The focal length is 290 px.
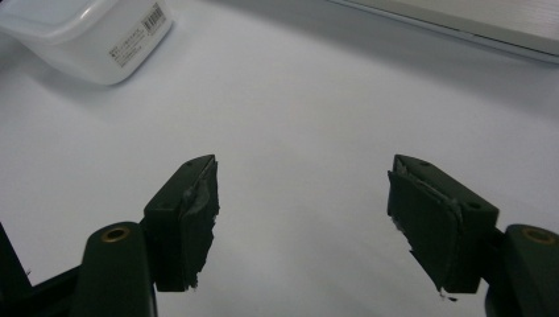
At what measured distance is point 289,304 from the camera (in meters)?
0.149

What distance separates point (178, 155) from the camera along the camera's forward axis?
0.695 feet

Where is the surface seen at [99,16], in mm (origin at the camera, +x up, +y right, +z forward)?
(107, -136, 215)

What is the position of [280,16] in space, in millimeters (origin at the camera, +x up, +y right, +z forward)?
(129, 1, 261)

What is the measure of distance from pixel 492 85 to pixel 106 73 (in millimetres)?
299

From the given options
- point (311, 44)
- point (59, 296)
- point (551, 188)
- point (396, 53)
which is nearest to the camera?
point (59, 296)

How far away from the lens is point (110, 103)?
257mm

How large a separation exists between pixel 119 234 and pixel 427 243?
80 millimetres

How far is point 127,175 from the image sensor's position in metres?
0.214

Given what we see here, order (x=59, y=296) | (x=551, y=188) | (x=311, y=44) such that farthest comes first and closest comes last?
(x=311, y=44)
(x=551, y=188)
(x=59, y=296)

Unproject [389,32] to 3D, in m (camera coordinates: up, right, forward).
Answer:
(0.097, 0.086, 0.221)

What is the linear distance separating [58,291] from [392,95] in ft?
0.641

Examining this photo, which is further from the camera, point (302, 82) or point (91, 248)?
point (302, 82)

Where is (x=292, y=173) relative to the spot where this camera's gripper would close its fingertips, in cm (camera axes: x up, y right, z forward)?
(-0.3, -0.1, 7.2)

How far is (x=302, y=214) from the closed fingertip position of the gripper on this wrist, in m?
0.064

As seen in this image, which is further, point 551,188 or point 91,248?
point 551,188

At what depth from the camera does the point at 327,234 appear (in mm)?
161

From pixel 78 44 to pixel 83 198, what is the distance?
0.398 ft

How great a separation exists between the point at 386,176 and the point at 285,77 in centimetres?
10.9

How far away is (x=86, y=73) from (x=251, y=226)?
0.206 meters

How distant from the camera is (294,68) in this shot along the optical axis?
0.743ft

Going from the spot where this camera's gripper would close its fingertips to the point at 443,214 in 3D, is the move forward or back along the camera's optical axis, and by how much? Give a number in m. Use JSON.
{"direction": "back", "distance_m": 0.041}

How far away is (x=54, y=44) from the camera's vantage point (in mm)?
222

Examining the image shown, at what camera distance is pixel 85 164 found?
22.9 centimetres

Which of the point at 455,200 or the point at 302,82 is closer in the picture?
the point at 455,200

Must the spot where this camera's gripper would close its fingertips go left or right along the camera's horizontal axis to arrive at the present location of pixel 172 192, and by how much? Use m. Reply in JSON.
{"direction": "left", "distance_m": 0.037}

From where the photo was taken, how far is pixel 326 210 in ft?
0.550
